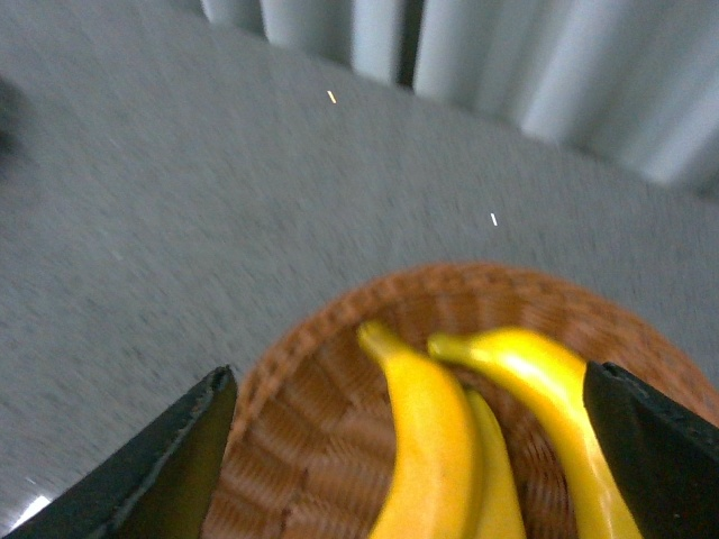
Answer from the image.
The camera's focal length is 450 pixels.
The gap between the jaw tips and the wicker basket at pixel (306, 474) is about 6 inches.
Measured along the approach axis, the fingertips are short of the banana at pixel (520, 359) by 4 inches.
The lateral move that lines the hand up with the banana at pixel (520, 359) is 3 inches right.
